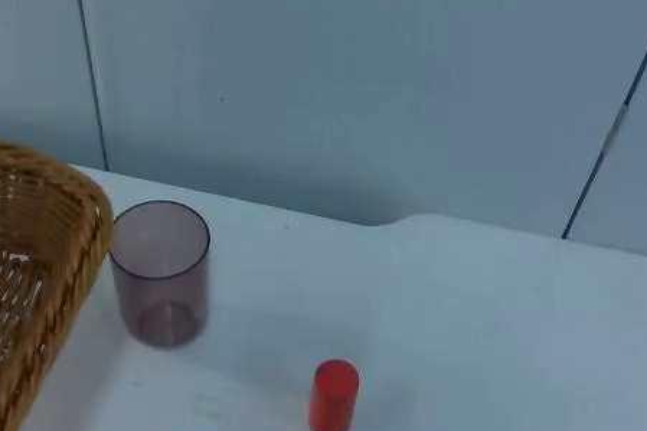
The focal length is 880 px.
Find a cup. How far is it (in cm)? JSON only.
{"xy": [159, 251], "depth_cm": 63.5}
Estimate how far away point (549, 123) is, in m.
0.649
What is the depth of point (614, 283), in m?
0.711
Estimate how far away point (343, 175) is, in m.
0.748
